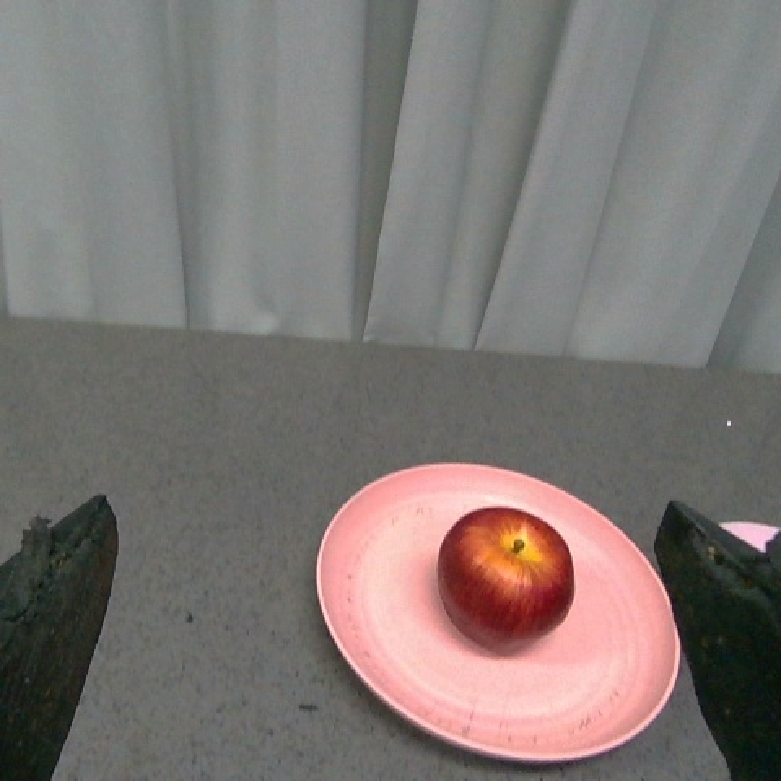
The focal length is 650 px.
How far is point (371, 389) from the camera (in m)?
0.651
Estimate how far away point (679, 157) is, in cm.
60.8
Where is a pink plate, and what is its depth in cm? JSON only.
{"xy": [570, 698], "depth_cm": 37.4}
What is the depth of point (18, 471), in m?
0.525
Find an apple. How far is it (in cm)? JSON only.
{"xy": [505, 562], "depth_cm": 36.9}
